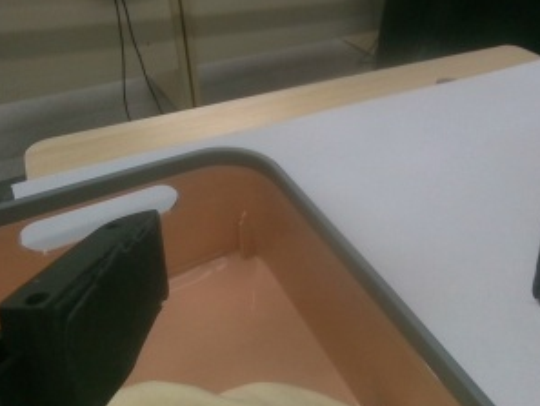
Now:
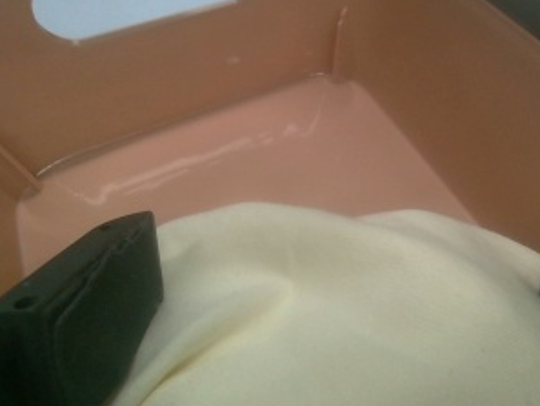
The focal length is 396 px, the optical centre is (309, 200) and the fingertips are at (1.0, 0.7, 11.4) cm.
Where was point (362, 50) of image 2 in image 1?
[259, 237]
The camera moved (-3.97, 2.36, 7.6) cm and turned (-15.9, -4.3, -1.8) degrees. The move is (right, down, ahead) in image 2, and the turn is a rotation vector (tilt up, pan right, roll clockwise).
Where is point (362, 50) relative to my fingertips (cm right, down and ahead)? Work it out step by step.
Same point in image 1: (259, 237)
Lens distortion: small
Corrected for the turn = (259, 237) rotated by (15.9, 4.3, 1.8) degrees = (289, 125)
Disparity in y = 125 − 50 = 75 px
Pixels from centre = 125 − 200 = -75 px
Depth = (focal length × move down − pixels from centre × move ahead) / disparity = (396 × 2.36 − (-75) × 7.6) / 75 = (934.56 − (-570)) / 75 = 1504.56 / 75 = 20.1 cm
Right of the camera = (x − centre x) × depth / focal length = (362 − 309) × 20.1 / 396 = 2.7 cm
Down from the camera = (y − centre y) × depth / focal length = (50 − 200) × 20.1 / 396 = -7.6 cm
From the fingertips = (right, down, depth) − fingertips = (2.7, -7.6, 20.1) − (1.0, 0.7, 11.4) = (1.7, -8.3, 8.7) cm
If I closed now, would that point be between the fingertips? no
